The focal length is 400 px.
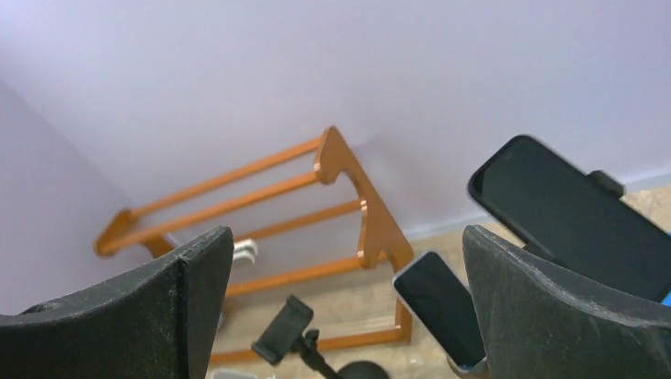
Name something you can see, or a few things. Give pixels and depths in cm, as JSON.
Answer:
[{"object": "phone", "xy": [571, 214], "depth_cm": 28.9}]

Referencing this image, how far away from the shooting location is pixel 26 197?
700 mm

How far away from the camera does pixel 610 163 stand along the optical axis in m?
0.611

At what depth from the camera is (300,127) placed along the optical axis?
2.172ft

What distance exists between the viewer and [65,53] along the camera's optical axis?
65.8cm

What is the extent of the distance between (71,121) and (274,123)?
391 millimetres

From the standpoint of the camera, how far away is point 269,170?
0.682 meters

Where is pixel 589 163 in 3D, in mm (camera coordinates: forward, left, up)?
(618, -404, 41)

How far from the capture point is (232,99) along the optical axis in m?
0.651

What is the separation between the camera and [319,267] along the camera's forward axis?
0.602 metres

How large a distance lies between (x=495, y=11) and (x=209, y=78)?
423 millimetres

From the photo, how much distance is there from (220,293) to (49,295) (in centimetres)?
72.7

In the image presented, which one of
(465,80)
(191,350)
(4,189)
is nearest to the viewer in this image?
(191,350)

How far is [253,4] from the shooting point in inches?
21.49

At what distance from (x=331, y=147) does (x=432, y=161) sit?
194 millimetres

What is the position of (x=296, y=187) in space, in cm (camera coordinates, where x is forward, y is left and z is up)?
(54.8, 5.2, 0.2)

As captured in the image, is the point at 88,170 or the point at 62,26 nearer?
the point at 62,26

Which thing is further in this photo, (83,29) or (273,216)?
(273,216)
